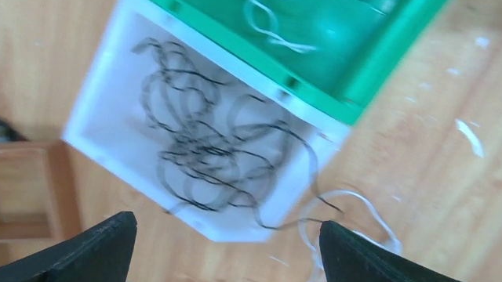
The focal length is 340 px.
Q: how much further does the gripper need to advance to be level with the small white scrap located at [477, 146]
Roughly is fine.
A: 0.12 m.
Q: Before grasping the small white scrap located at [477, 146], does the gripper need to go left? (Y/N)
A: N.
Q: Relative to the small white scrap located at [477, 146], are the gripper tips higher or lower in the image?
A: Lower.
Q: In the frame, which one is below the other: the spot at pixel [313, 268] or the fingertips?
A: The spot at pixel [313, 268].
